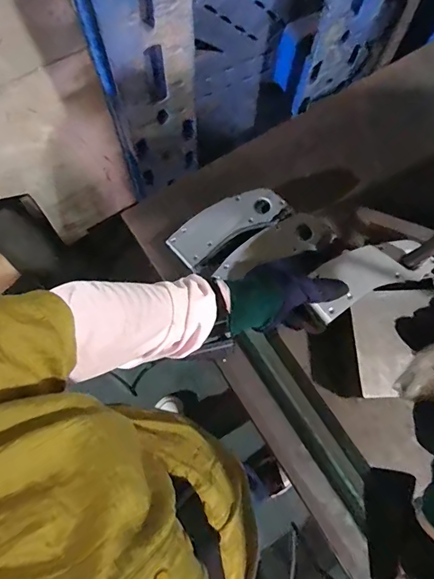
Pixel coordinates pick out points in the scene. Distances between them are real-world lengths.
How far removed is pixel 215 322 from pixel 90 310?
138 mm

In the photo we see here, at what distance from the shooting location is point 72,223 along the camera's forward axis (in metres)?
1.25

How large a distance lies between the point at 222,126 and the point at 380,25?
42.4 cm

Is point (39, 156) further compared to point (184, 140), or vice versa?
point (39, 156)

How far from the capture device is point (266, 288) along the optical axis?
1.618 ft

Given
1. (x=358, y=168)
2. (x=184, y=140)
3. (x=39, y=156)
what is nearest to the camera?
(x=358, y=168)

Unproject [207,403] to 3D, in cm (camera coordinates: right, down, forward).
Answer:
(-3.1, 35.4, 134.7)

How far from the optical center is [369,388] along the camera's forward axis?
0.49m

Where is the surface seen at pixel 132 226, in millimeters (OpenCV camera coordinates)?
(-141, -106, 694)

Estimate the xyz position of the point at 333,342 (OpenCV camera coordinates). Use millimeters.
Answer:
(174, 78, 634)

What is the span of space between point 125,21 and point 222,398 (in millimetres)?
1073

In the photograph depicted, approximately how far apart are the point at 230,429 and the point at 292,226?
89.1 cm

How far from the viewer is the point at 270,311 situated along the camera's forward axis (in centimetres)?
49.8

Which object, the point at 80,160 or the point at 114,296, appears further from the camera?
the point at 80,160

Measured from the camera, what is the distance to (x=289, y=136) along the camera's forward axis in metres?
0.73

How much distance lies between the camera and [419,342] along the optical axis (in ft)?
0.93

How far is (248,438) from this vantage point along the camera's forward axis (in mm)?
1301

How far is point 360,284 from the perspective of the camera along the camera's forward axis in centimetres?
52.4

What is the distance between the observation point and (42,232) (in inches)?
65.08

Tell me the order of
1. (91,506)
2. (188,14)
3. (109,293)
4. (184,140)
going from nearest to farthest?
(91,506) < (109,293) < (188,14) < (184,140)

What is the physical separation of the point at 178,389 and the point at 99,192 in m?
0.65

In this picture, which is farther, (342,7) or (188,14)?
(342,7)

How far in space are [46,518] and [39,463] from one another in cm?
3.0
